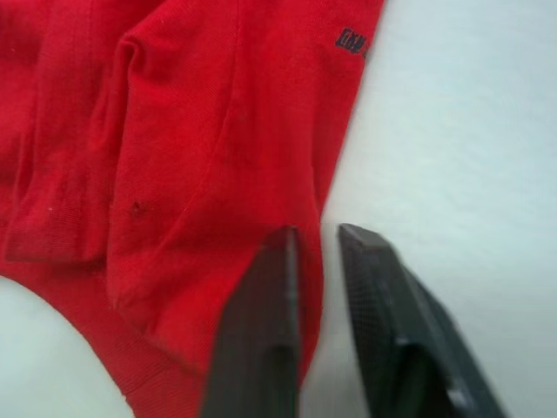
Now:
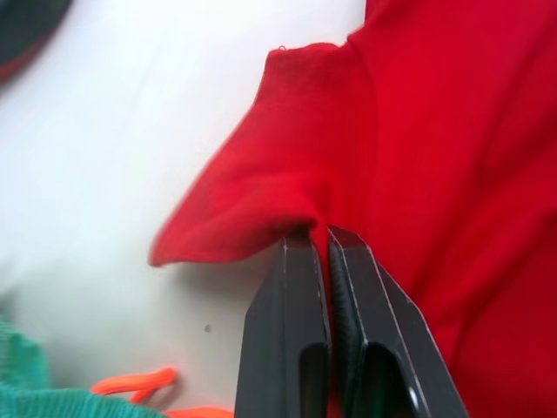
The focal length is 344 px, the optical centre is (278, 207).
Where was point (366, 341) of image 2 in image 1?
on the gripper
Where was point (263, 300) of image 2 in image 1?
on the gripper
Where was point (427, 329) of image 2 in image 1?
on the gripper
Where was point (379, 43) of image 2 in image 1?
out of view
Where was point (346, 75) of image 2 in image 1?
out of view
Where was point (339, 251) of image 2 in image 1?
on the gripper
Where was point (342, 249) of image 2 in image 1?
on the gripper
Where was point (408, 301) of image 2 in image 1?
on the gripper
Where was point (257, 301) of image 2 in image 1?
on the gripper
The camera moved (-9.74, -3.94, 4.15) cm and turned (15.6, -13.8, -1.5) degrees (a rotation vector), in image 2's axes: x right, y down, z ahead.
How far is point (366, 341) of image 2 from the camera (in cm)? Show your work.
In image 1: it moves with the camera, so can't triangulate
Depth ≈ 5.7 cm
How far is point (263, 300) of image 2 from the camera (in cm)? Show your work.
In image 1: it moves with the camera, so can't triangulate
Depth ≈ 6.7 cm
